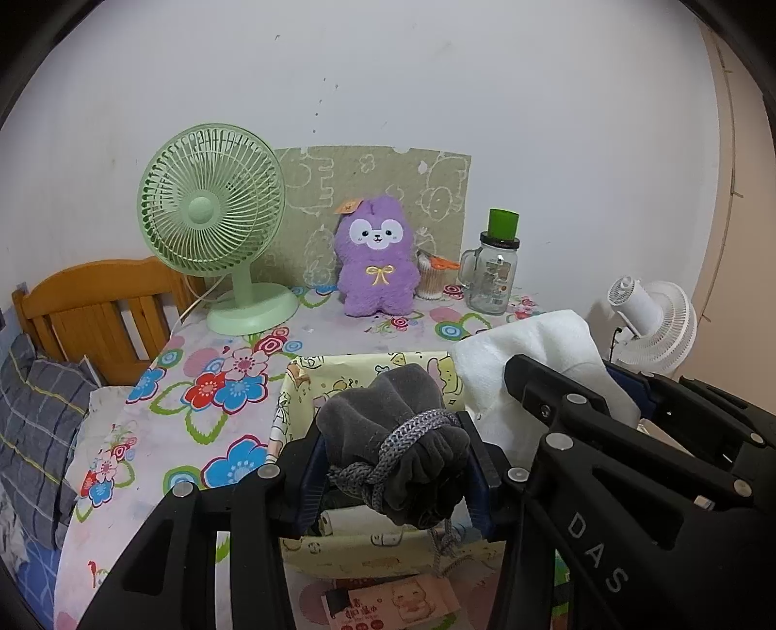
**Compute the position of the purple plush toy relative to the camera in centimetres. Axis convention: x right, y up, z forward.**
(-3.0, 16.3, 47.2)

